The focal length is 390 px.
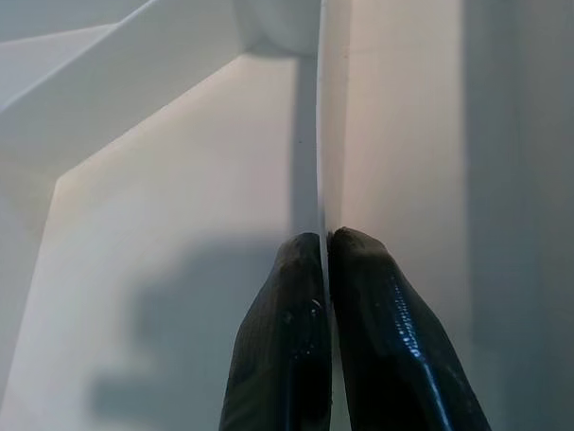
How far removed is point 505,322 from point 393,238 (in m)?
0.04

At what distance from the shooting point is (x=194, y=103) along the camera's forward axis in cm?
15.2

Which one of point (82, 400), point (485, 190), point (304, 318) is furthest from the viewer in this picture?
point (82, 400)

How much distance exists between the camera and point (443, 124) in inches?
4.37

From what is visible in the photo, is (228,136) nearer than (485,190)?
No

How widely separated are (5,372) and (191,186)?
3.67 inches

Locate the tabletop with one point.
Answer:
[320, 125]

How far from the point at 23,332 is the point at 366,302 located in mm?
145

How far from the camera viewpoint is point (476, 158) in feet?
0.34

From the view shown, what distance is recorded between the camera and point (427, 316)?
68 millimetres

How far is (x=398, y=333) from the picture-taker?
0.06 m

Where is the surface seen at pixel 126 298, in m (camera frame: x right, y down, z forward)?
(-0.059, 0.030, 0.141)

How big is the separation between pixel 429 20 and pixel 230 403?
0.14 m

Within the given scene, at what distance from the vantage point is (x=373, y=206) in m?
0.12

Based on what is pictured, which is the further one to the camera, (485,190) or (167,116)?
(167,116)

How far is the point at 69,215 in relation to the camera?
166 mm

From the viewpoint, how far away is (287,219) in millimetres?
132

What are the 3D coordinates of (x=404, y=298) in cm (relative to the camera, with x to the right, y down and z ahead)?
(2.1, 1.5, 6.7)
